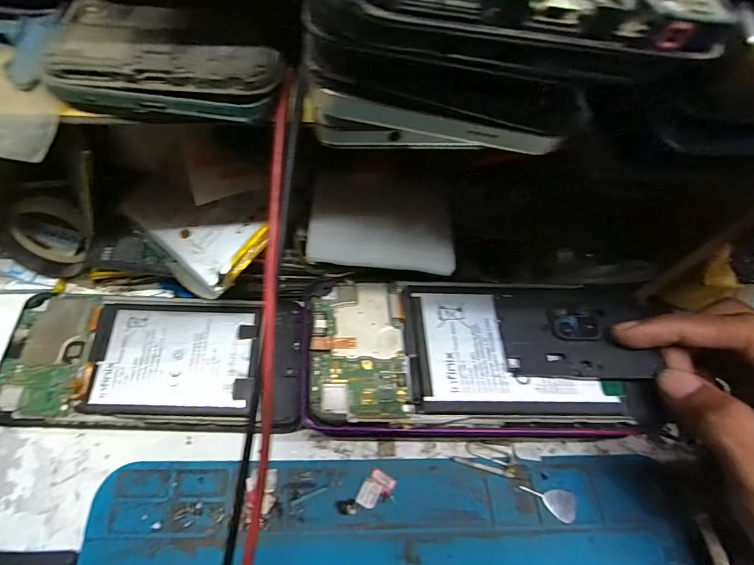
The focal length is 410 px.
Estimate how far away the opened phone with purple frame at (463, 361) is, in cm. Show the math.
Edge pixels: (304, 359), (660, 363)
Actual size ≈ 16.4 cm
Size in pixels = √((660 - 304)² + (363 - 359)²) = 356 px
Depth = focal length × actual size / size in pixels = 410 × 16.4 / 356 = 18.9 cm
